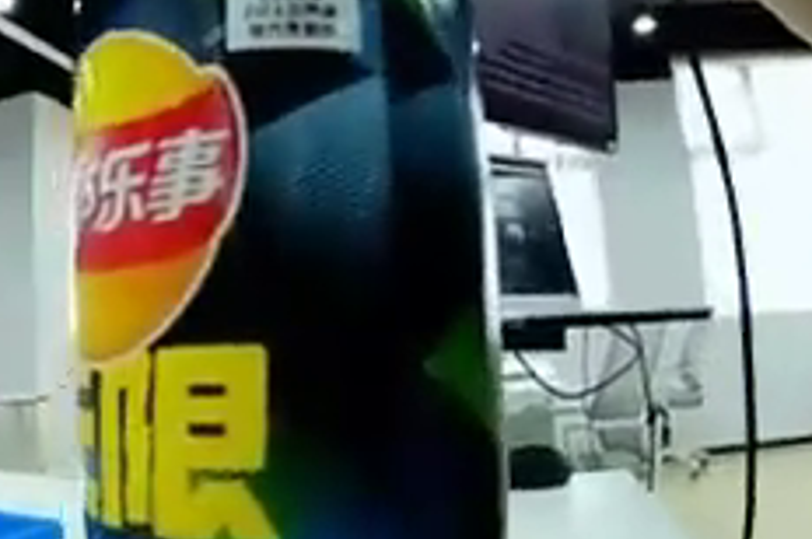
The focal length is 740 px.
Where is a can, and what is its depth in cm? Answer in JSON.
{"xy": [278, 155], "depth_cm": 8.8}
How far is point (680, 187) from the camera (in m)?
4.389
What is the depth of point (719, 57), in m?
4.356
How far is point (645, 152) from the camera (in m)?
4.482
